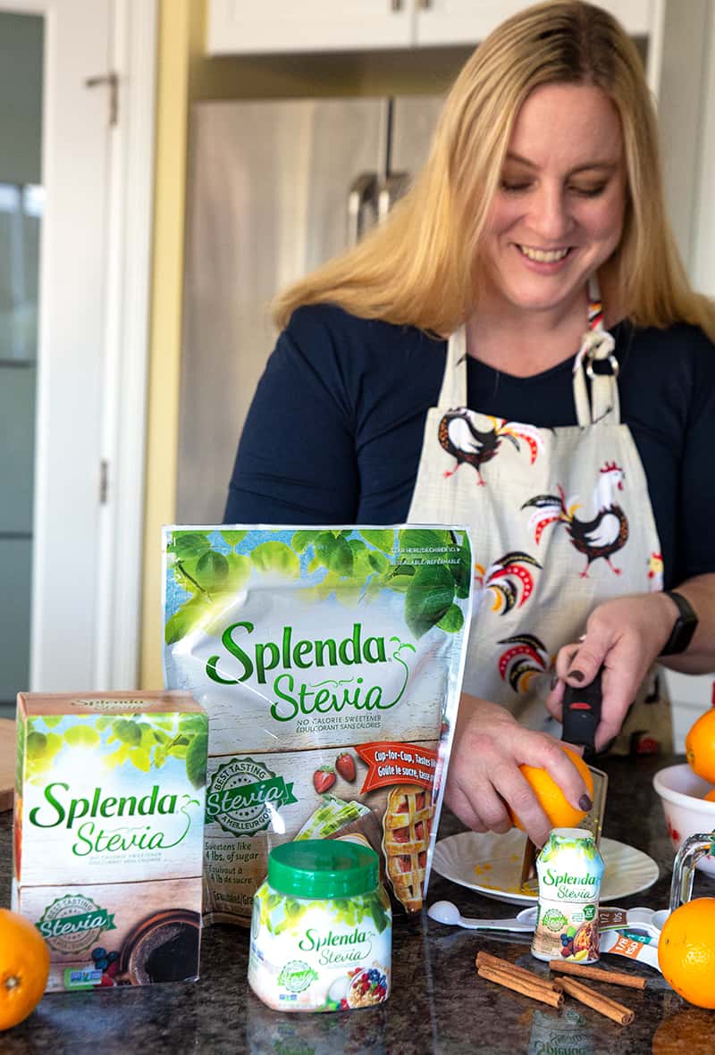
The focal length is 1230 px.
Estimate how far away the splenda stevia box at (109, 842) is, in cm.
70.4
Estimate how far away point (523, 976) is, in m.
0.78
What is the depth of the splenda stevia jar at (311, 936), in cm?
70.1
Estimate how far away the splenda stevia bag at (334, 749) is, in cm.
81.6
